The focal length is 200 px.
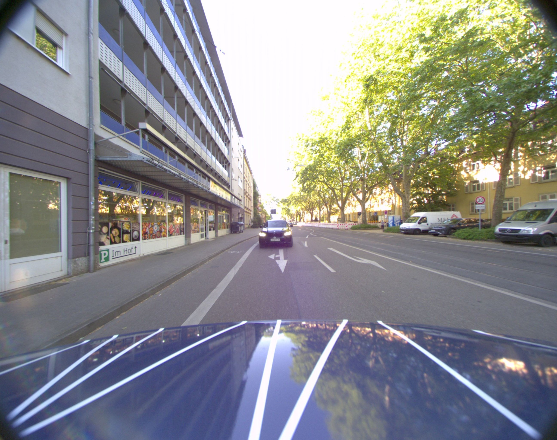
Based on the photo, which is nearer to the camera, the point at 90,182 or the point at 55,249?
the point at 55,249

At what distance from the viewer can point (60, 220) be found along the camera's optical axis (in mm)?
4751

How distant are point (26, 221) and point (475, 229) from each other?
23.1 metres

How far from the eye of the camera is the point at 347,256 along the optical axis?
29.5 feet

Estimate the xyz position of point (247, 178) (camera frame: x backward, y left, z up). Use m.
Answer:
(-42.15, 6.96, 9.37)

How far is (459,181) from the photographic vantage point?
29.1 metres

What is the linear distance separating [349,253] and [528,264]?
5.89 meters

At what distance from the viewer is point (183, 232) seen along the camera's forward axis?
1135 centimetres

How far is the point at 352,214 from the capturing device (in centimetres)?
6655

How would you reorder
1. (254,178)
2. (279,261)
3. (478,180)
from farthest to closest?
(254,178), (478,180), (279,261)

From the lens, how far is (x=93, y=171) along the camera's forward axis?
5.51 m

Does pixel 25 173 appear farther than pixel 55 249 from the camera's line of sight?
No

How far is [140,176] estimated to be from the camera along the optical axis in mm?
7017

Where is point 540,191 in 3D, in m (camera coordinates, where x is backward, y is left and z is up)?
(-20.29, -27.10, 3.21)

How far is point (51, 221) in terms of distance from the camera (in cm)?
458

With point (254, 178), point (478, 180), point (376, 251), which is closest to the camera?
point (376, 251)

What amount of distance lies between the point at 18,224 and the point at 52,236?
67 cm

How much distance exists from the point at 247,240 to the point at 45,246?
13.1 meters

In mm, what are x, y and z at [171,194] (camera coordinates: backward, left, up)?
(-10558, 5852, 1467)

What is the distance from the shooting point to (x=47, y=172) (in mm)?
4383

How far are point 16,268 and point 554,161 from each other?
3644cm

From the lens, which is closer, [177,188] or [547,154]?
[177,188]

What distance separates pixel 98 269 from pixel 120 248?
104 centimetres
